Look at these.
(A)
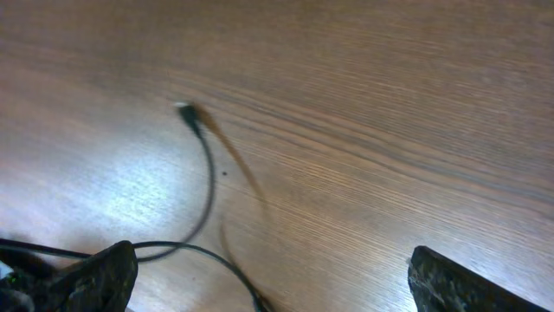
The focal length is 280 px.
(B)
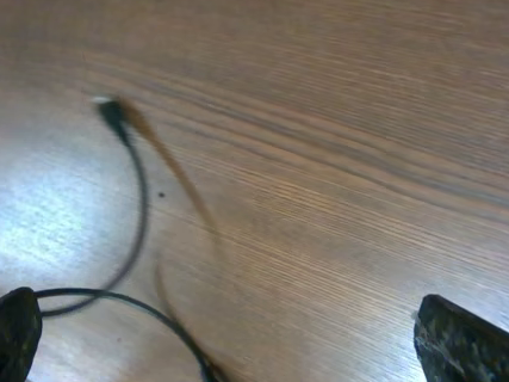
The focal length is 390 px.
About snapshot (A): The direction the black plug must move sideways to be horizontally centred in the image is right.
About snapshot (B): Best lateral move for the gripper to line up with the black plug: left.
